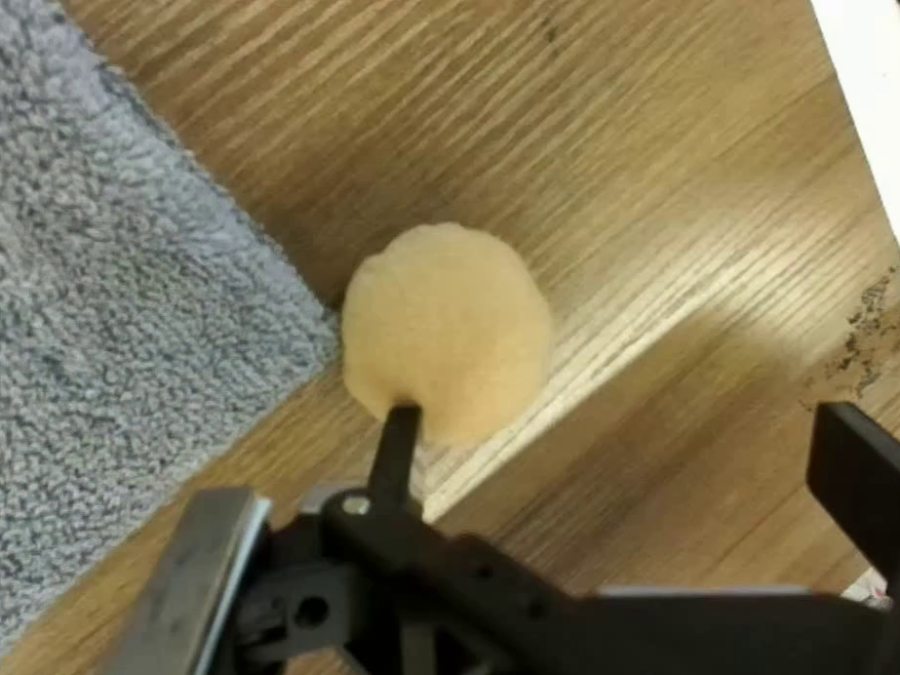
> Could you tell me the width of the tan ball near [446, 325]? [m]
0.05 metres
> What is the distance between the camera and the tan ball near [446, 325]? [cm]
16 centimetres
